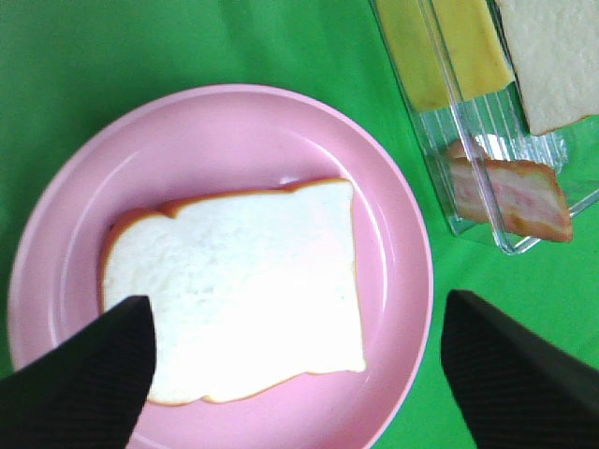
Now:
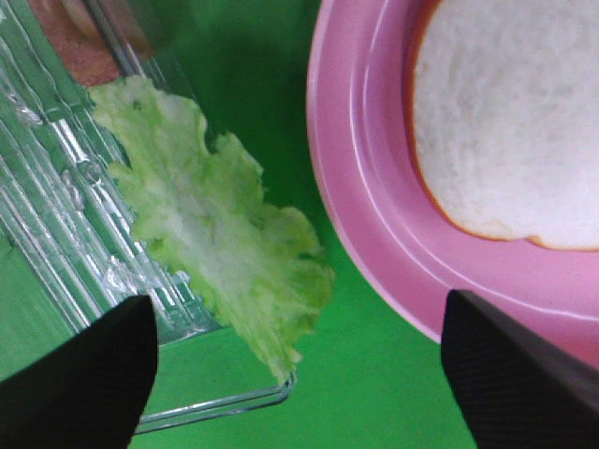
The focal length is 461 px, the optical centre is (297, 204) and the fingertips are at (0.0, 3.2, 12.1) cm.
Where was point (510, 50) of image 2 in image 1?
[170, 266]
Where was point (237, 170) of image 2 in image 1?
out of view
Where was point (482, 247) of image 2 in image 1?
[167, 413]
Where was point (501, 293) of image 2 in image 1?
[179, 447]
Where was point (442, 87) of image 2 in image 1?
[126, 293]
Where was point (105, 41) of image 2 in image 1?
out of view
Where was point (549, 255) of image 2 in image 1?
[217, 408]
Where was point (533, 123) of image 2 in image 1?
[192, 312]
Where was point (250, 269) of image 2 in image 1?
out of view
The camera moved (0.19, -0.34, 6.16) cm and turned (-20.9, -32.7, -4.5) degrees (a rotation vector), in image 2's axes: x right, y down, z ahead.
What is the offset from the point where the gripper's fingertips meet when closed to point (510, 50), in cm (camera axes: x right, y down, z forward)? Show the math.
In image 1: (170, 266)
Lens distortion: small
Corrected for the turn = (170, 266) rotated by (20.9, 32.7, 4.5) degrees = (446, 91)
Parallax in x = 446 - 510 = -64 px
Pixels from centre = 446 - 297 = 149 px
Depth = (focal length * move right - pixels from centre * move ahead) / parallax = (461 * 0.19 - 149 * 6.16) / (-64) = (87.59 - 917.84) / (-64) = -830.25 / (-64) = 13.0 cm
Right of the camera = (x - centre x) * depth / focal length = (510 - 297) * 13.0 / 461 = 6.0 cm
Down from the camera = (y - centre y) * depth / focal length = (50 - 204) * 13.0 / 461 = -4.3 cm
Offset = (right, down, depth) - fingertips = (6.0, -4.3, 13.0) - (0.0, 3.2, 12.1) = (6.0, -7.5, 0.9) cm
Between the fingers? no
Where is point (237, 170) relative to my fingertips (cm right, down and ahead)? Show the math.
In image 1: out of view, so can't triangulate
Depth: about 13.9 cm
Right of the camera = (x - centre x) * depth / focal length = (237 - 297) * 13.9 / 461 = -1.8 cm
Down from the camera = (y - centre y) * depth / focal length = (170 - 204) * 13.9 / 461 = -1.0 cm
Offset = (right, down, depth) - fingertips = (-1.8, -1.0, 13.9) - (0.0, 3.2, 12.1) = (-1.8, -4.2, 1.8) cm
Between the fingers? no
